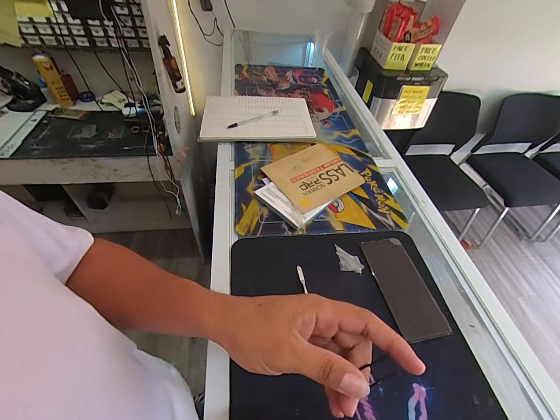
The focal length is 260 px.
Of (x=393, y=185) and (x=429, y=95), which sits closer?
(x=393, y=185)

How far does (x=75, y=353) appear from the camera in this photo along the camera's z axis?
0.185 m

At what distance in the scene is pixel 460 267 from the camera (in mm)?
467

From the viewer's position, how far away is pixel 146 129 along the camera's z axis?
3.566ft

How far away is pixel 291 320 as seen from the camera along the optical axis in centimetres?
21.3

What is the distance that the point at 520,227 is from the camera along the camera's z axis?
1829 mm

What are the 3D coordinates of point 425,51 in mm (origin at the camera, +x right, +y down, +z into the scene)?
(567, -617, 1020)

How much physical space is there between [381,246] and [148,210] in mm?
1561

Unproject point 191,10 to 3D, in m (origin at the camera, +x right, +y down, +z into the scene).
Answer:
(-0.395, -0.890, 1.170)

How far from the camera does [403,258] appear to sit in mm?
413

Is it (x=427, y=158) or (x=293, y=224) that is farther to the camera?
(x=427, y=158)

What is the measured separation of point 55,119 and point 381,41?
1408 mm

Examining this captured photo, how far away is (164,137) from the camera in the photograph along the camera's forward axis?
0.996 meters

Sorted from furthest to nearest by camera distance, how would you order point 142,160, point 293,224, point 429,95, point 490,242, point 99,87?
point 490,242 → point 99,87 → point 429,95 → point 142,160 → point 293,224

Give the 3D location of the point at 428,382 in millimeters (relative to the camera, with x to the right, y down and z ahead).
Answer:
(171, 199, 302)

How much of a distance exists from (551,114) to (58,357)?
8.075 feet

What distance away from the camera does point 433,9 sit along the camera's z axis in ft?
3.385

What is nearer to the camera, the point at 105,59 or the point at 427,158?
the point at 105,59

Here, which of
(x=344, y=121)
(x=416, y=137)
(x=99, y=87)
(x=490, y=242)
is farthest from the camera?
(x=490, y=242)

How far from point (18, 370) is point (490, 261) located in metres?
2.159

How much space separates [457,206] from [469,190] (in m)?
0.101

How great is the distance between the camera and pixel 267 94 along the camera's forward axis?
2.402 feet

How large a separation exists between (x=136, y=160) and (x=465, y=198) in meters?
1.619
